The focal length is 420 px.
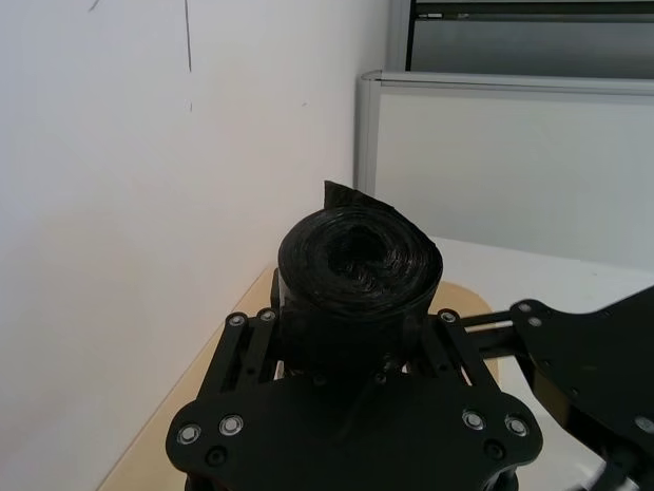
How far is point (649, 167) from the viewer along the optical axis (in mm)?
735

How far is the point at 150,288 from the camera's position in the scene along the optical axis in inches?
11.89

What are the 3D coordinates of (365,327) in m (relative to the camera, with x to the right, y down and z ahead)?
(0.011, 0.024, 0.123)

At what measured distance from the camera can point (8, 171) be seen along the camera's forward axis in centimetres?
18.2

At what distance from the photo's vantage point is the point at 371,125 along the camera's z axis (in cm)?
81.9

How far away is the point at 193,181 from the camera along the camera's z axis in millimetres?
318

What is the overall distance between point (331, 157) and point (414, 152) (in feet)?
0.71

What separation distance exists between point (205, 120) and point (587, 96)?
701 millimetres

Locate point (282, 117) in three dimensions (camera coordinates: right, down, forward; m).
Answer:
(-0.048, -0.138, 0.448)

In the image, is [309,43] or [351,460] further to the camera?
[309,43]

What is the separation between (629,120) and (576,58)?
0.40m

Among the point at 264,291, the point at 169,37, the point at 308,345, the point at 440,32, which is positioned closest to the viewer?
the point at 308,345

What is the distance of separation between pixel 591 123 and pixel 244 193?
0.66 m

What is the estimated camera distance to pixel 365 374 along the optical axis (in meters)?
0.13

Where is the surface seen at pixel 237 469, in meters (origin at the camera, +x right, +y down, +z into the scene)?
(-0.023, 0.058, 0.107)

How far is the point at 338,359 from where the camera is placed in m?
0.13

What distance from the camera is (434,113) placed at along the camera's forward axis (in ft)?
2.59

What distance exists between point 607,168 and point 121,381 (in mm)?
842

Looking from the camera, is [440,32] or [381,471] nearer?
[381,471]

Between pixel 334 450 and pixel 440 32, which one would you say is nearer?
pixel 334 450

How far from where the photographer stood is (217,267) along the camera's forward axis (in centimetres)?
39.1

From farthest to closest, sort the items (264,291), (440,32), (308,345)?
(440,32) > (264,291) > (308,345)

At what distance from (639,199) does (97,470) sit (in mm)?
911
